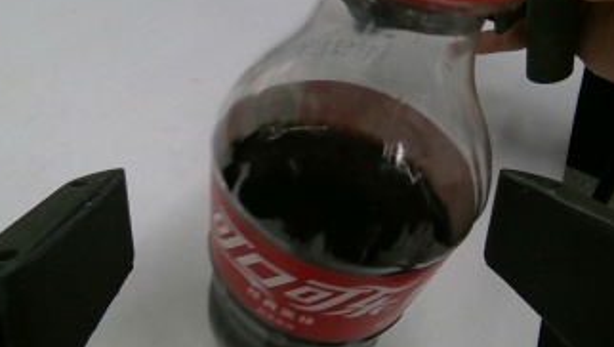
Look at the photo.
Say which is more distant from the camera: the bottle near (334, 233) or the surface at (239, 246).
Checking the bottle near (334, 233) against the surface at (239, 246), the farther from the camera turns out to be the surface at (239, 246).

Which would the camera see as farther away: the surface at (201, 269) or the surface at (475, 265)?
Ranking the surface at (201, 269) and the surface at (475, 265) by depth, the farther comes out as the surface at (475, 265).

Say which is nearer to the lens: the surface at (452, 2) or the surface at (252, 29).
Between the surface at (452, 2) and the surface at (252, 29), the lens is nearest to the surface at (452, 2).

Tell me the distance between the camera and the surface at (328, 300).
The z-distance from the camera to the surface at (328, 300) is 0.109 m.

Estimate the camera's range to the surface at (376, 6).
In this image, the depth of the surface at (376, 6) is roughly 0.090 m.

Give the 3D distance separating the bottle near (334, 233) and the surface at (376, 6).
Straight-line distance, the bottle near (334, 233) to the surface at (376, 6): 0.049 m.

